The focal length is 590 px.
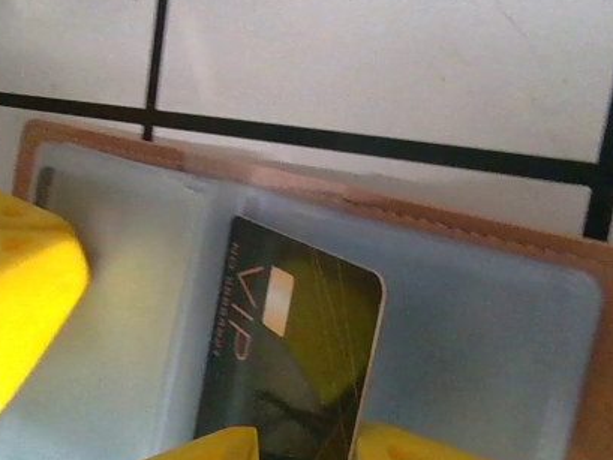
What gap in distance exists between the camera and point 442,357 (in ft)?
0.332

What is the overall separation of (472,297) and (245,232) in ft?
0.149

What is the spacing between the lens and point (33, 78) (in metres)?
0.163

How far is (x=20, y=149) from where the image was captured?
0.165 metres

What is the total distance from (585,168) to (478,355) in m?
0.035

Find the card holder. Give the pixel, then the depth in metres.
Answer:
(529, 322), 0.094 metres

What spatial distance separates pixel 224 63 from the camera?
0.428 ft

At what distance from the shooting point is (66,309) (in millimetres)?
131

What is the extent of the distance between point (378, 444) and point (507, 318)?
0.103 feet

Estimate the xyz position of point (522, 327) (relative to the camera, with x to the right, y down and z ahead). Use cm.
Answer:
(3.4, 1.6, 9.5)

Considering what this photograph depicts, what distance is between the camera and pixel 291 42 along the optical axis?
12.2cm

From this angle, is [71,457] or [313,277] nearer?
[313,277]

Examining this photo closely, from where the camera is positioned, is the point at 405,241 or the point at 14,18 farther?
the point at 14,18

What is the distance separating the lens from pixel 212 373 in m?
0.121

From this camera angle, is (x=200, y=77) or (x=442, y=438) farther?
(x=200, y=77)

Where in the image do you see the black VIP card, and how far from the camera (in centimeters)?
[287,352], 10.7 centimeters

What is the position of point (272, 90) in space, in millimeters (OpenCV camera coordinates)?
(-7, -29, 125)

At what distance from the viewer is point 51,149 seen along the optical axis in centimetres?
15.2
